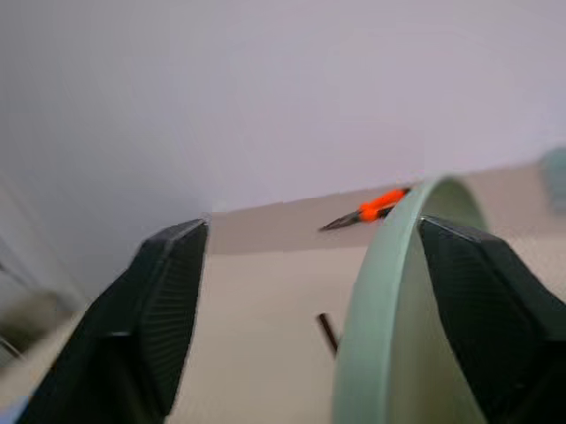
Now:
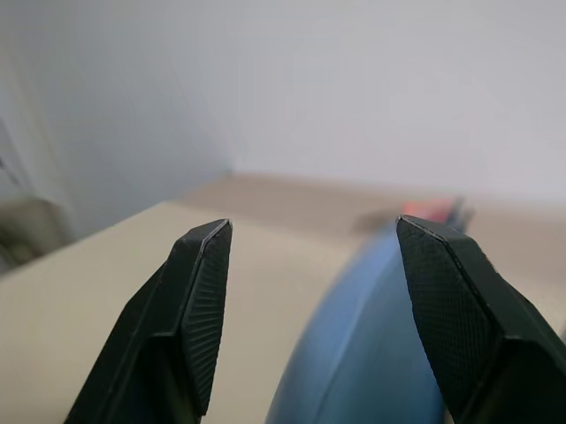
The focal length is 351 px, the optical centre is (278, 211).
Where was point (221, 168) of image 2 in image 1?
[196, 208]
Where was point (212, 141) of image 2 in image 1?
[180, 186]
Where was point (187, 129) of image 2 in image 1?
[154, 183]
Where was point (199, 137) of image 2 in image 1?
[167, 186]
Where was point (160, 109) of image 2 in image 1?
[126, 173]
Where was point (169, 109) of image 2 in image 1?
[133, 171]
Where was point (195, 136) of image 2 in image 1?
[164, 187]
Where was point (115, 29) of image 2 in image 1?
[65, 115]
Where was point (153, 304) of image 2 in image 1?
on the gripper
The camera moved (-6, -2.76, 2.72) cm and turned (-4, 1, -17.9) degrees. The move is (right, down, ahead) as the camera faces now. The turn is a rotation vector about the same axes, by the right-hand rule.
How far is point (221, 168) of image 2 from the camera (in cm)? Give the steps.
Same point in image 1: (196, 208)
Lens distortion: small
Corrected for the turn = (196, 208) rotated by (4, -1, 17.9) degrees = (198, 157)
Shift in x = 198 − 221 = -23 px
Pixels from centre = 198 − 278 = -80 px
Depth = (focal length × move right − pixels from centre × move ahead) ÷ shift = (351 × (-6) − (-80) × 2.72) ÷ (-23) = (-2106 − (-217.6)) ÷ (-23) = -1888.4 ÷ (-23) = 82.1 cm
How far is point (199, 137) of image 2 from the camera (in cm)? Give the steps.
Same point in image 1: (167, 186)
Lens distortion: small
Corrected for the turn = (167, 186) rotated by (4, -1, 17.9) degrees = (176, 127)
Shift in x = 176 − 199 = -23 px
Pixels from centre = 176 − 278 = -102 px
Depth = (focal length × move right − pixels from centre × move ahead) ÷ shift = (351 × (-6) − (-102) × 2.72) ÷ (-23) = (-2106 − (-277.44)) ÷ (-23) = -1828.56 ÷ (-23) = 79.5 cm
